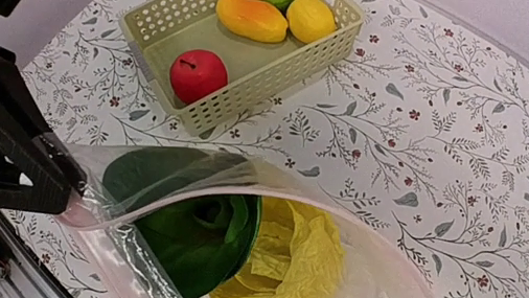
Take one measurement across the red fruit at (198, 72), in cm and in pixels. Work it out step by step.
Actual span ≈ 7.1 cm
Endpoints: (171, 86), (221, 61)
Apparent span = √((221 - 171)² + (86 - 61)²) = 56 px
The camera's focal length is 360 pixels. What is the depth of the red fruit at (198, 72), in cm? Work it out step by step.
Distance = focal length × actual span / apparent span = 360 × 7.1 / 56 = 45.6 cm
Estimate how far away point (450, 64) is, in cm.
46.6
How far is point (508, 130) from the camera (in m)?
0.41
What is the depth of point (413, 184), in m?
0.41
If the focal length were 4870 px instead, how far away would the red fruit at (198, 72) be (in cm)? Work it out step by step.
Distance = focal length × actual span / apparent span = 4870 × 7.1 / 56 = 617.4 cm
